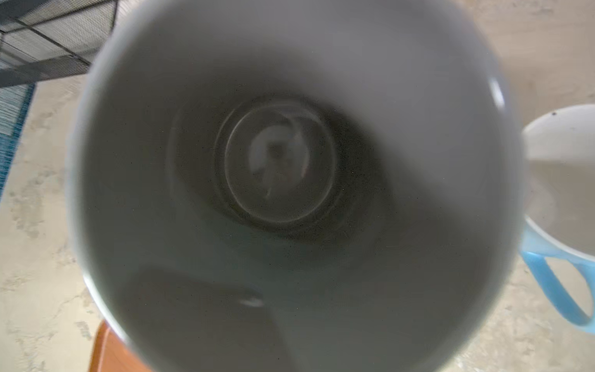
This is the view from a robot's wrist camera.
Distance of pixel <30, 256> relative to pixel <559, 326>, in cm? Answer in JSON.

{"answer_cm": 69.1}

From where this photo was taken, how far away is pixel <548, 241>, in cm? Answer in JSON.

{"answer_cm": 16.2}

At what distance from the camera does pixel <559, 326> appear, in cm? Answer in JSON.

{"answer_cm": 23.7}

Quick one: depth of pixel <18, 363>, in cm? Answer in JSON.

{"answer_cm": 38.1}

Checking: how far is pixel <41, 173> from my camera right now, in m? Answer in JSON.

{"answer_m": 0.450}

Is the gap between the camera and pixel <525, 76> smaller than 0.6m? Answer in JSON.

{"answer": true}

